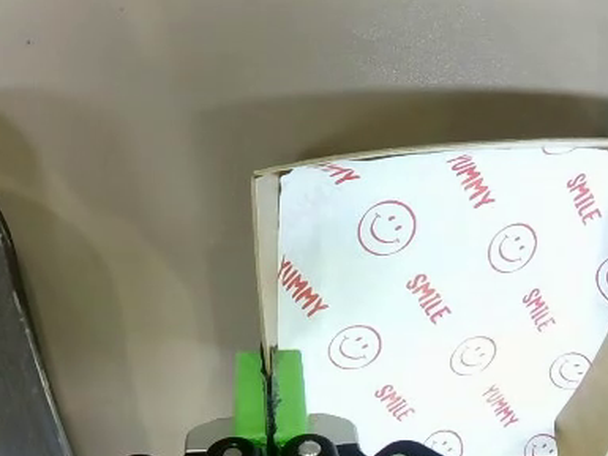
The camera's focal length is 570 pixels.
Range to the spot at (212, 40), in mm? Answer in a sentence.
Measured from the camera, the spot at (212, 40) is 149mm away.
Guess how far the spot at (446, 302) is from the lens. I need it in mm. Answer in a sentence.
The distance from the camera to the spot at (446, 302) is 189mm.
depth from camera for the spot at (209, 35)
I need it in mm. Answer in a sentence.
The z-distance from the camera to the spot at (209, 35) is 148mm.
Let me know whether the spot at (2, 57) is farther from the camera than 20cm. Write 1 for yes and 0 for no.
0
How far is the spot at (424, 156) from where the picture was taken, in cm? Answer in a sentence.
Looking through the camera, the spot at (424, 156) is about 16.5cm away.
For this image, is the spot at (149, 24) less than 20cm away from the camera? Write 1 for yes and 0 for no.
1
